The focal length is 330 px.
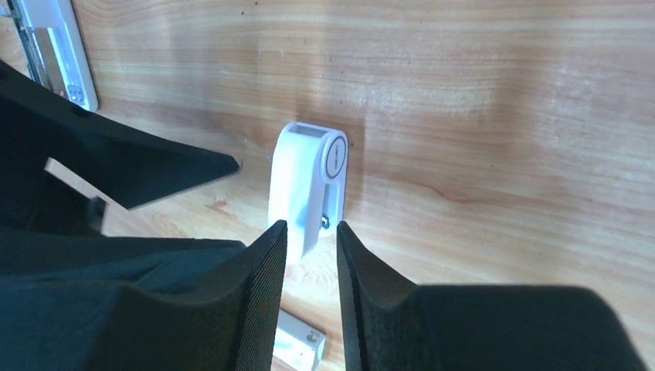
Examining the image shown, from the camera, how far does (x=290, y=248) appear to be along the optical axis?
0.16 m

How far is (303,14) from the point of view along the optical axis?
15.5 centimetres

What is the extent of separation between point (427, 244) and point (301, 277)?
94 mm

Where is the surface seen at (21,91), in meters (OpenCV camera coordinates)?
(-0.132, -0.040, 0.144)

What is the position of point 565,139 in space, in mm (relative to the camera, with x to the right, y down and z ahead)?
(91, -17, 125)

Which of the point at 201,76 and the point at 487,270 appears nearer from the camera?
the point at 487,270

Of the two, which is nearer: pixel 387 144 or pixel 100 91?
pixel 387 144

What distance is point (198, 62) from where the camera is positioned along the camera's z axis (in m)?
0.20

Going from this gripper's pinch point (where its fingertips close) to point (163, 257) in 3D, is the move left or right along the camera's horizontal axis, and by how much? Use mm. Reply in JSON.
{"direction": "left", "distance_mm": 61}

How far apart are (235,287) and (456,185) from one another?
113mm

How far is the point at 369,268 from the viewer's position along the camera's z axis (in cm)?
9.0

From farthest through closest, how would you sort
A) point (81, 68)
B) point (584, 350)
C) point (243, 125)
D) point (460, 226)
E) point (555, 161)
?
point (81, 68), point (243, 125), point (460, 226), point (555, 161), point (584, 350)

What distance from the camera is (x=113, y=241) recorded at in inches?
5.17

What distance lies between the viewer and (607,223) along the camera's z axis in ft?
0.42

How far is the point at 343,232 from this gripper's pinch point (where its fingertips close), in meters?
0.03

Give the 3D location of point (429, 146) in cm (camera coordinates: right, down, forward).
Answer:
(4.8, -1.7, 15.0)

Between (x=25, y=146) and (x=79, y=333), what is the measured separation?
0.559 feet

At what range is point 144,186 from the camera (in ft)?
0.62

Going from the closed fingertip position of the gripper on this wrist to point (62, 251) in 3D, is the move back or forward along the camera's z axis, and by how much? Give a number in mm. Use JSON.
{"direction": "back", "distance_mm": 31}

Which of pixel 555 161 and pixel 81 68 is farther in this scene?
pixel 81 68

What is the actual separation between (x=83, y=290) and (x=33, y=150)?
0.17m

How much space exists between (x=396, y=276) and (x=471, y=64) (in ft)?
0.30

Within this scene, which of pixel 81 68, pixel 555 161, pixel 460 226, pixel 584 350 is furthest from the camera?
pixel 81 68

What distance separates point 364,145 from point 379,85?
30mm

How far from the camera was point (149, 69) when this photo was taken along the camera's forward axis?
221 mm

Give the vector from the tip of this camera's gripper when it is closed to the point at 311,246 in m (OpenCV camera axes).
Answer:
(0.000, 0.012, 0.016)

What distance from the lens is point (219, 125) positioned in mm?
209
